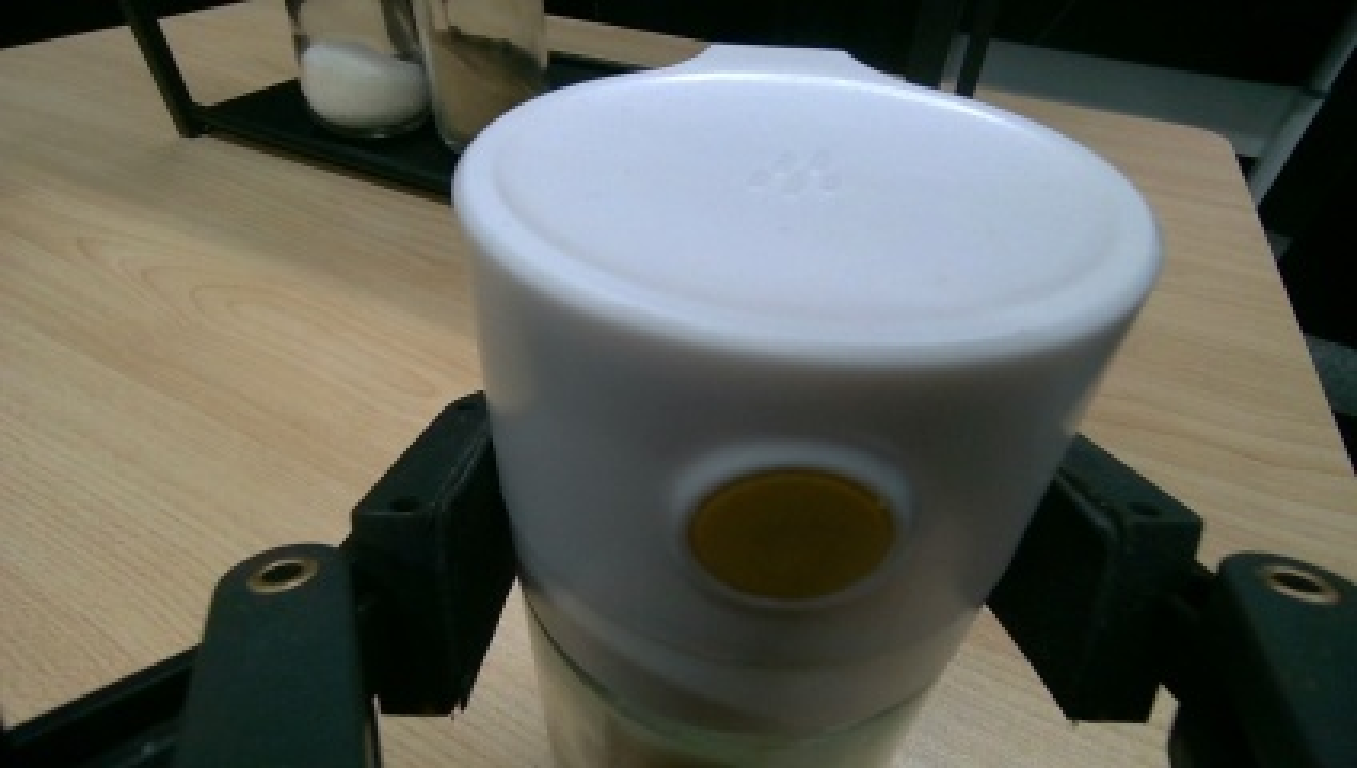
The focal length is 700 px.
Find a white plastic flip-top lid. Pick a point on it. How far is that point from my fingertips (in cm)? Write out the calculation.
Where the fingertips would meet: pixel (732, 424), depth ≈ 11.2 cm
White plastic flip-top lid: pixel (776, 200), depth ≈ 5.0 cm
Forward = object depth − fingertip depth = 5.0 − 11.2 = -6.2 cm
Right of the fingertips ≈ -0.2 cm
Down from the fingertips ≈ -2.0 cm
Distance = √(forward² + right² + down²) = √((-6.2)² + (-0.2)² + (-2.0)²) = 6.5 cm
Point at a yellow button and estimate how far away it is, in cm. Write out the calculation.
Position in the image: (795, 529)
Opposite edges: (689, 536), (894, 536)
Span in the image = 894 − 689 = 205 px
Physical span ≈ 1.4 cm
Depth = focal length × physical span ÷ span in the image = 700 × 1.4 ÷ 205 = 4.8 cm
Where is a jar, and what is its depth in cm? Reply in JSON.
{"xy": [360, 62], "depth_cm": 34.5}
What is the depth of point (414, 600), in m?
0.065
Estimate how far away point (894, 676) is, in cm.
6.2
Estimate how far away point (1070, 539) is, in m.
0.069
